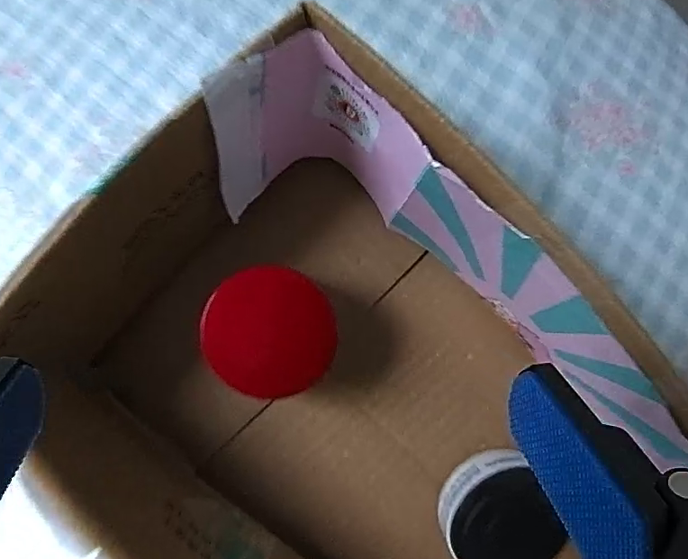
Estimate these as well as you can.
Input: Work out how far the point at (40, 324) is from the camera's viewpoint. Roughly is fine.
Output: Approximately 0.18 metres
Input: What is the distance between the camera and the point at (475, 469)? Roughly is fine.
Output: Approximately 0.23 metres
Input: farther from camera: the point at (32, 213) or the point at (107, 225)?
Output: The point at (32, 213)
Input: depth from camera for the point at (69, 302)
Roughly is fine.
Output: Approximately 0.18 metres
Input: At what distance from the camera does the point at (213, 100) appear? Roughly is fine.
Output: Approximately 0.16 metres
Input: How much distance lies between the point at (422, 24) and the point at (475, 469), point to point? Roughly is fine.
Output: Approximately 0.22 metres
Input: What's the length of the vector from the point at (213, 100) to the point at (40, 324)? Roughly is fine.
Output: Approximately 0.10 metres
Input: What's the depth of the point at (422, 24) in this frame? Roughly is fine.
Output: Approximately 0.27 metres
